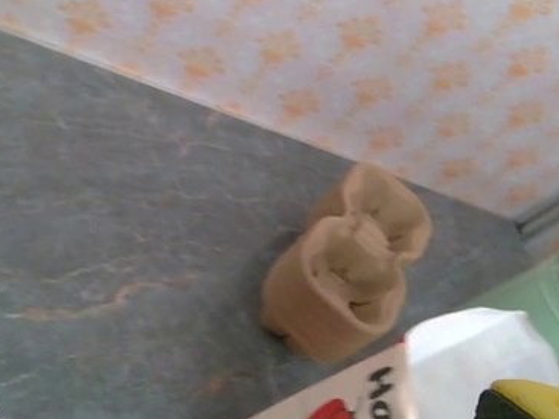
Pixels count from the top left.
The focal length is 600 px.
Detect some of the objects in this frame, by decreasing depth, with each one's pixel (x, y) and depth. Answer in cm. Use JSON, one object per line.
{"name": "brown cardboard cup holder", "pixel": [367, 189], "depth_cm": 64.6}
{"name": "brown cardboard cup holder", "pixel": [340, 287], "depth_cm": 57.3}

